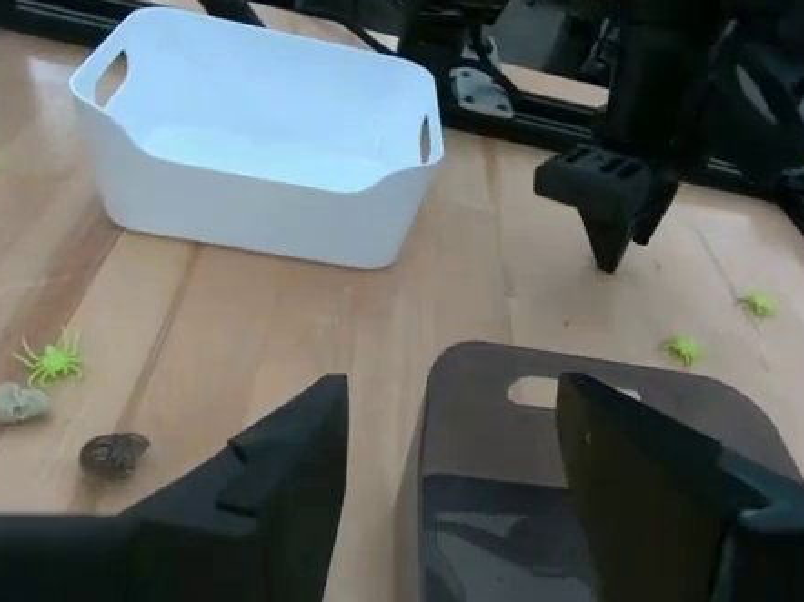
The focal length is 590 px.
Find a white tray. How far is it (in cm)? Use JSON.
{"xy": [261, 130], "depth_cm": 42.4}
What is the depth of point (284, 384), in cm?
29.2
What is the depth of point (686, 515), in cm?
6.6
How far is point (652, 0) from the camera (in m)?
0.302
